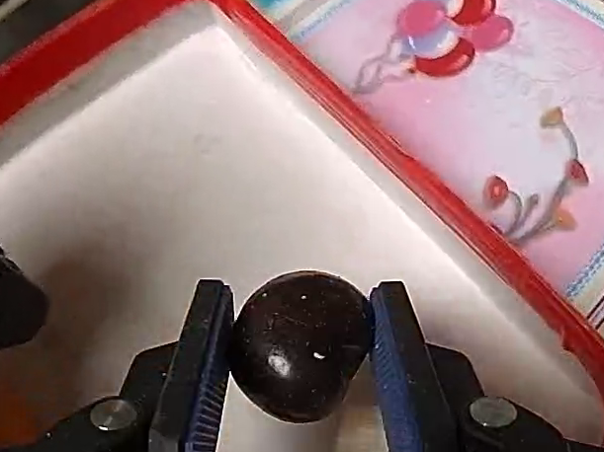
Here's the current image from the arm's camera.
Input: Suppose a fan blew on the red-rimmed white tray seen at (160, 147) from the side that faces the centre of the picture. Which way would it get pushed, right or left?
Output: Left.
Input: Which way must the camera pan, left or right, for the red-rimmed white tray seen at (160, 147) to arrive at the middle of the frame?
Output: Left.
